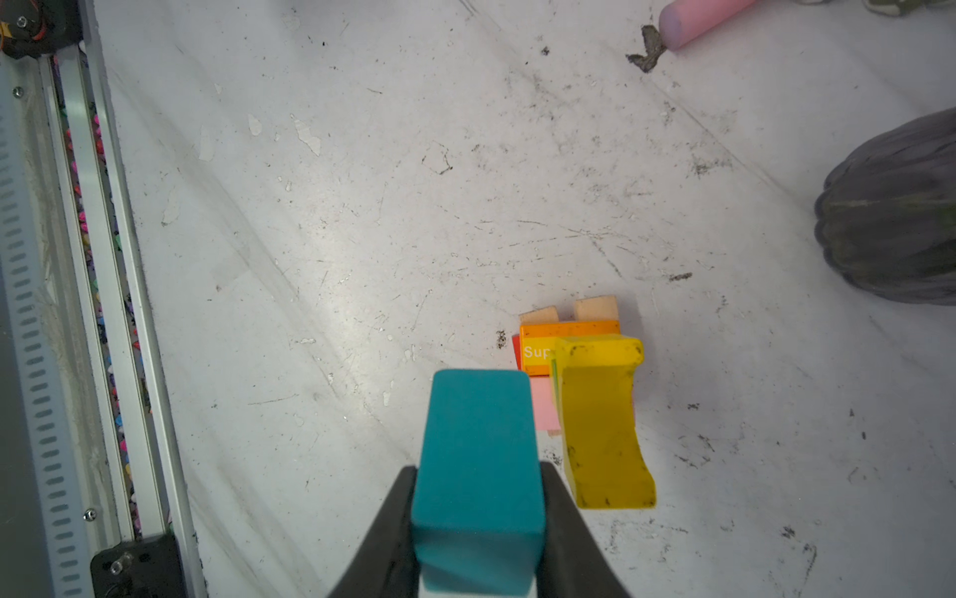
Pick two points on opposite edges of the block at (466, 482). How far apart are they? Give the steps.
Real size ≈ 2.9 cm
Edges: (417, 482), (541, 483)
Size in the image = √((541 - 417)² + (483 - 482)²) = 124 px
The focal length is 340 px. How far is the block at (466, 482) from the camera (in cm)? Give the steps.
Depth = focal length × real size / size in the image = 340 × 2.9 / 124 = 8.0 cm
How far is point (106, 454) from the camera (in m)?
0.280
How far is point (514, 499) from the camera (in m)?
0.077
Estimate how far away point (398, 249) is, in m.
0.259
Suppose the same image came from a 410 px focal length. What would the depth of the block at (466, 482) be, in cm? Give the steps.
Depth = focal length × real size / size in the image = 410 × 2.9 / 124 = 9.6 cm
